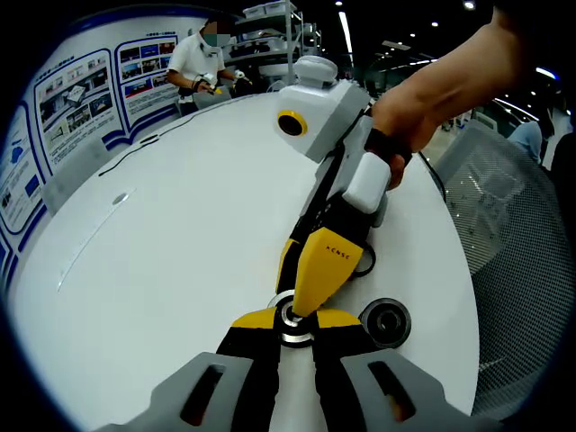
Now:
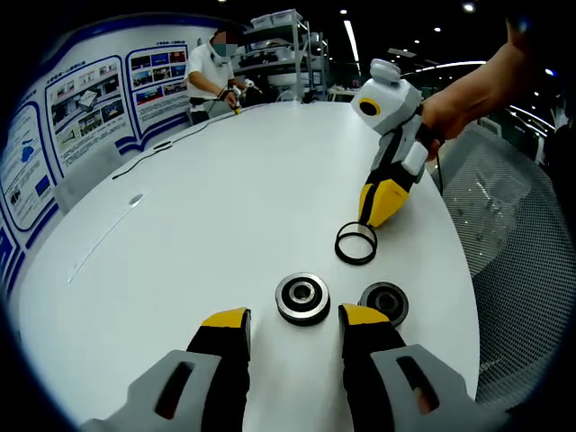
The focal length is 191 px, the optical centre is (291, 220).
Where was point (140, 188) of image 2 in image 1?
[125, 186]
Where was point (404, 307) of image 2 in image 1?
[407, 325]
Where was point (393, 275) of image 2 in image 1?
[394, 287]
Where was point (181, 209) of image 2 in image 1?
[164, 210]
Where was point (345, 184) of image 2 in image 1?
hidden
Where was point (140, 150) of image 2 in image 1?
[129, 144]
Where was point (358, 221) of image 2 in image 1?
hidden
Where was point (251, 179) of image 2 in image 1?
[238, 175]
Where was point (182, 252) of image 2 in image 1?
[164, 260]
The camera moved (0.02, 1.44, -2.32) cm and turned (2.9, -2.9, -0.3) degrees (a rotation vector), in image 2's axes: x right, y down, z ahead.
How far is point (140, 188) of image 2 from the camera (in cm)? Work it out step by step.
In image 1: (125, 186)
Lens distortion: too large to triangulate
Depth ~ 36.8 cm
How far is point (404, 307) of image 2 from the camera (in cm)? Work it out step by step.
In image 1: (407, 325)
Lens distortion: too large to triangulate
Depth ~ 11.9 cm
